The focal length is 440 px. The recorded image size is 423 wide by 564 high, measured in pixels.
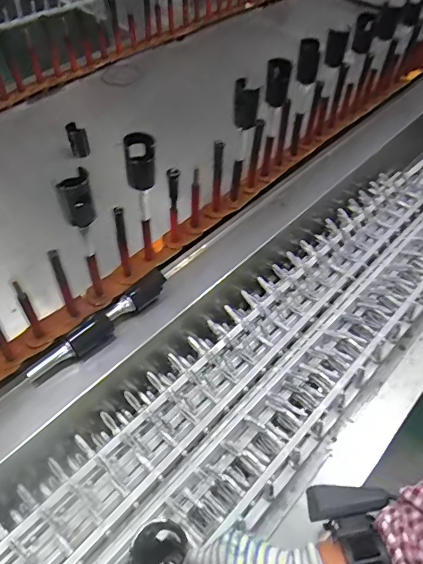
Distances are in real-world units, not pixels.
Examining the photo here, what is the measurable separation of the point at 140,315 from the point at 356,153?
63.6 centimetres

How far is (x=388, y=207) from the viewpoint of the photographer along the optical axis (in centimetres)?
99.2

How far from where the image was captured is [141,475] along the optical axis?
0.62 metres

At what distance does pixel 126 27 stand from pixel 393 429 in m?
1.22

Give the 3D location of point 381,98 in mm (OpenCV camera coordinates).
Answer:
(418, -451, 1081)

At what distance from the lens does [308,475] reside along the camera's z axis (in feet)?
2.35

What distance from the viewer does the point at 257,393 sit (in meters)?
0.71

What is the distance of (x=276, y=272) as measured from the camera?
0.88 m

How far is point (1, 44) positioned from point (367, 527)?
1.13 metres

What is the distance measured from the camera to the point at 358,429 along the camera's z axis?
904 mm

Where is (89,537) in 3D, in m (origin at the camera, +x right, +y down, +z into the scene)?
(-0.157, 0.328, 0.565)

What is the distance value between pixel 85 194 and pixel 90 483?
393mm

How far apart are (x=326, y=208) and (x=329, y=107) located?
0.695ft

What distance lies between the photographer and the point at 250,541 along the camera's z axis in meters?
0.39

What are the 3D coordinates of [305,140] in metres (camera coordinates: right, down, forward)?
(0.200, -0.300, 0.932)

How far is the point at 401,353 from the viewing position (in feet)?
2.88

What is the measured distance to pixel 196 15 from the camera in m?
1.34

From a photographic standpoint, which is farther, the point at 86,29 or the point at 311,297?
the point at 86,29

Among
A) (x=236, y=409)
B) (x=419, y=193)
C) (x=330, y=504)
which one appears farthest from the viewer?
(x=419, y=193)

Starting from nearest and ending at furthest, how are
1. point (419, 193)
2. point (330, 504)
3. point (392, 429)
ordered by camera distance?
point (330, 504), point (392, 429), point (419, 193)

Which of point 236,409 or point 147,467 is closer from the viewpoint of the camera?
point 147,467

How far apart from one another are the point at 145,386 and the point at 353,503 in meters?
0.40

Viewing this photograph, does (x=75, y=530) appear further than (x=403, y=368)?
No
